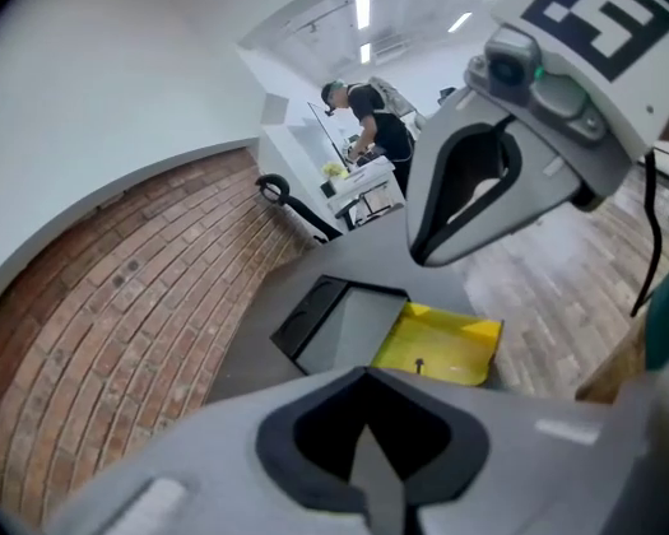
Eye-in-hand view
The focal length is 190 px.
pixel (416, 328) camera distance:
12.6 inches
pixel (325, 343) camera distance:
13.4 inches
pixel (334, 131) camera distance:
96.1 inches
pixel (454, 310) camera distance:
12.1 inches
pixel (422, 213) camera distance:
4.5 inches
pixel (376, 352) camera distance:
10.6 inches
